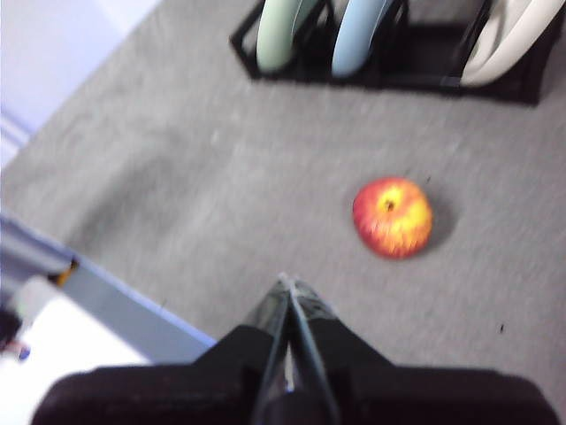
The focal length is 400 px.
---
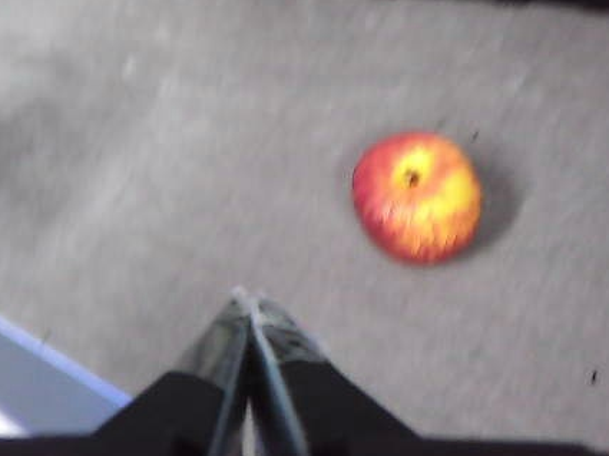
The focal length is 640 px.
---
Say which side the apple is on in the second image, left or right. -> Right
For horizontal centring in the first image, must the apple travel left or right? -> Left
